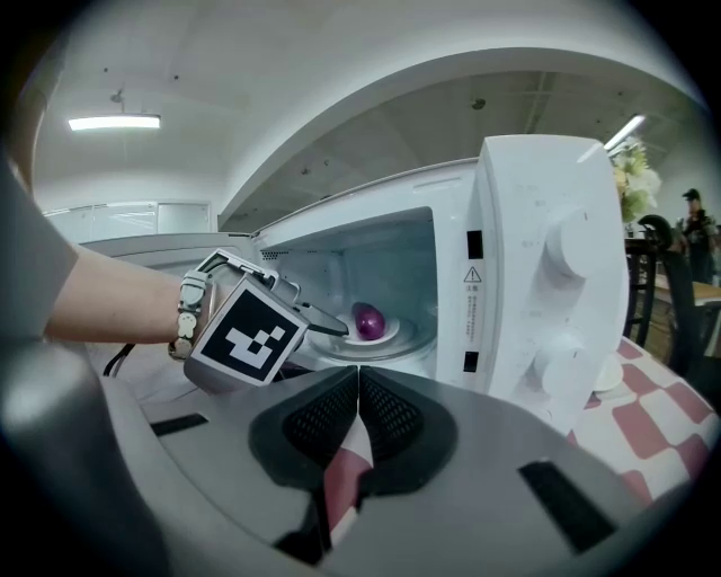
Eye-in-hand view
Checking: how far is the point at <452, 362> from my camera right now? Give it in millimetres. The depth is 143 millimetres.
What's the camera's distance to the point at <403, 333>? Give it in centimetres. Close to 28.9 centimetres.
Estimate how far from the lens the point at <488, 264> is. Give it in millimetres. The camera is 112 millimetres from the point at <488, 264>.
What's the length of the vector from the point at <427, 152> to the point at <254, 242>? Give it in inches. I get 151.9 inches.
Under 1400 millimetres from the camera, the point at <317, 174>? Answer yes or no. no
